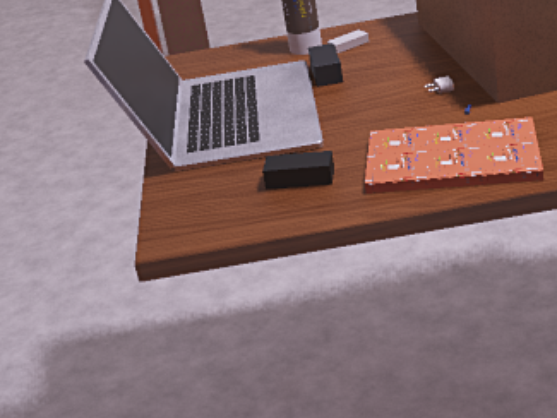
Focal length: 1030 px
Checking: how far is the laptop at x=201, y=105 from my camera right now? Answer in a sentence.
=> The laptop at x=201, y=105 appears at a camera distance of 1.69 meters.
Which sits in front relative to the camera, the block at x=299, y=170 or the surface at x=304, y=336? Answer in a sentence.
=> In the comparison between the block at x=299, y=170 and the surface at x=304, y=336, the closer to the camera is the block at x=299, y=170.
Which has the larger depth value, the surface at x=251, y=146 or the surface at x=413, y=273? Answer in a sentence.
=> Out of the surface at x=251, y=146 and the surface at x=413, y=273, the one further from the camera is the surface at x=413, y=273.
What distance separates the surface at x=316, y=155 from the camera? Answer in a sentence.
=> The distance between the camera and the surface at x=316, y=155 comes out to 1.43 meters.
